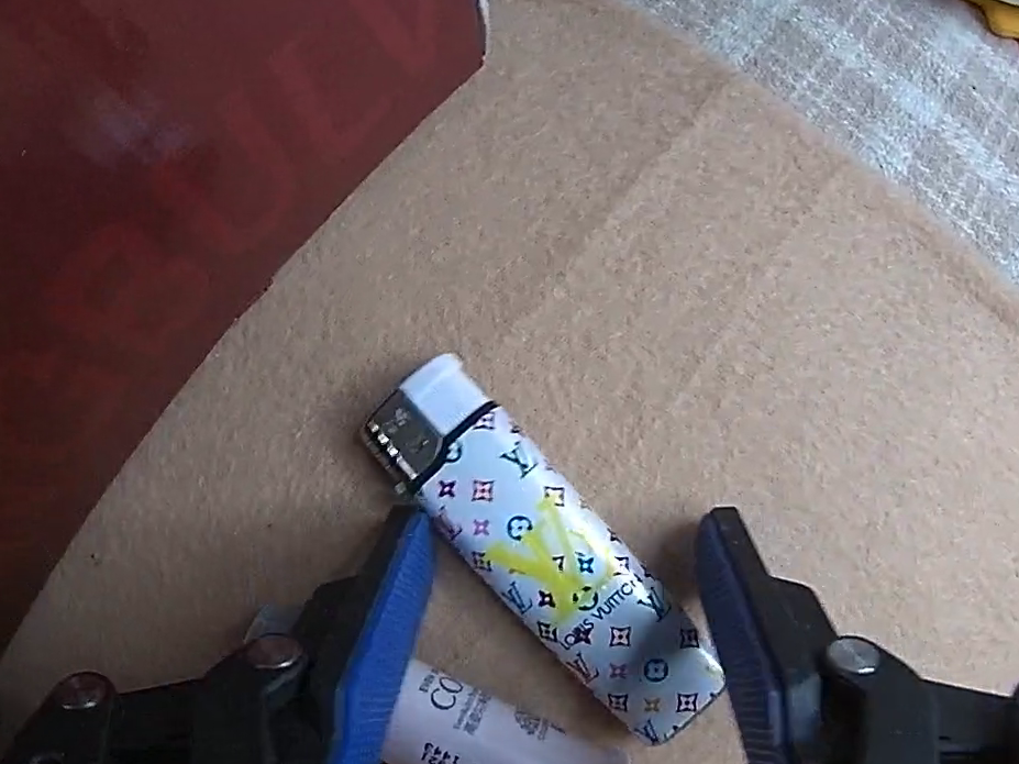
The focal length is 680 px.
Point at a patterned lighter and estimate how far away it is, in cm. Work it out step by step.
Location: (451, 450)
Endpoints: (499, 595), (592, 510)
Size in pixels = √((592 − 499)² + (595 − 510)²) = 126 px
True size ≈ 2.2 cm
Depth = focal length × true size / size in pixels = 680 × 2.2 / 126 = 11.9 cm
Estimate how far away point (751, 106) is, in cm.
14.6
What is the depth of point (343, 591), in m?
0.090
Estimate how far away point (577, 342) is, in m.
0.133
